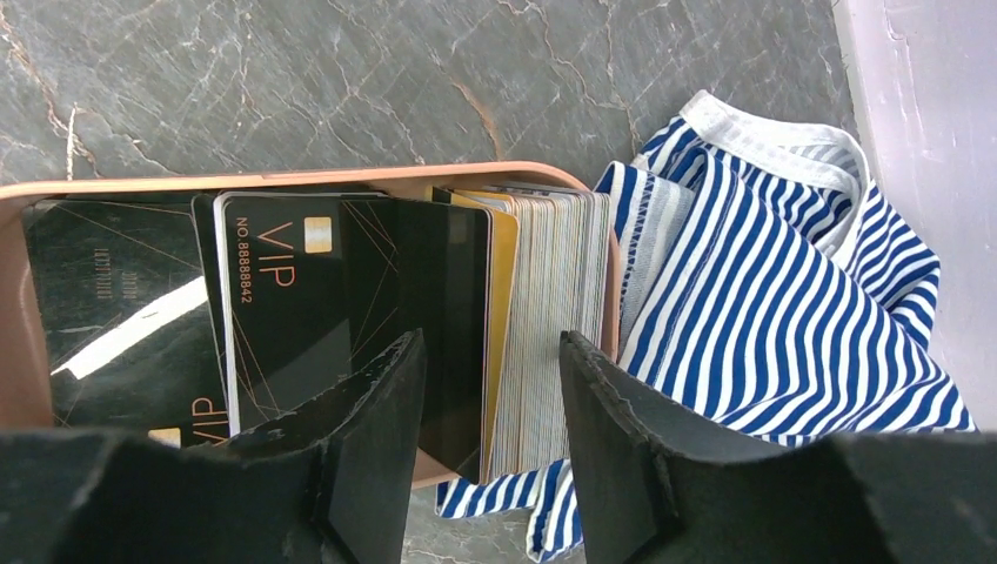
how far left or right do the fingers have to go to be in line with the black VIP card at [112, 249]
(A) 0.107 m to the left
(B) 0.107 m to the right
A

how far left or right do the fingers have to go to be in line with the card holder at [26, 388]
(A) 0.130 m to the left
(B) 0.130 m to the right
A

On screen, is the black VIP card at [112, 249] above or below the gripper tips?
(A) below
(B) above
B

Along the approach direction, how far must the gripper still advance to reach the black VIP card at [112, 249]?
0.016 m.

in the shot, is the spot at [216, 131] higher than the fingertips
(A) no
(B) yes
B

